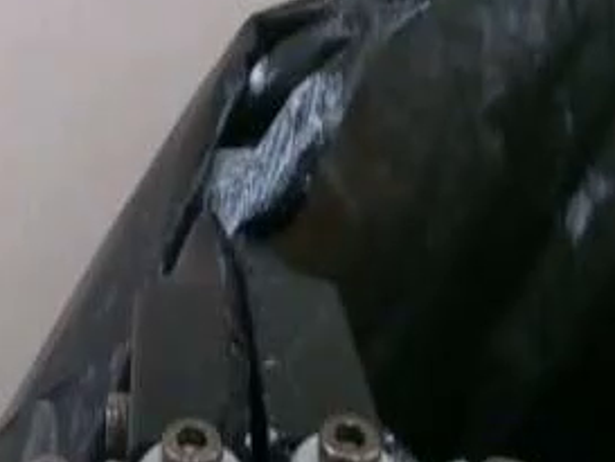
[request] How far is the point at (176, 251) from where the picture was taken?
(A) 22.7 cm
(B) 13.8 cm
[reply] B
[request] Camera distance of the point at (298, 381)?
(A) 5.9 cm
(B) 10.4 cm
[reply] B
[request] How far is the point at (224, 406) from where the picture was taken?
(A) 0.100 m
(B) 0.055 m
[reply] A
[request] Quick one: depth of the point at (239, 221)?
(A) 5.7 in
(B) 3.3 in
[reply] A
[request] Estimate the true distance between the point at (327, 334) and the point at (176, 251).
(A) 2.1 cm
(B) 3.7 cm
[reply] B
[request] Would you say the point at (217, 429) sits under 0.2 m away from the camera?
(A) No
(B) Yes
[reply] B
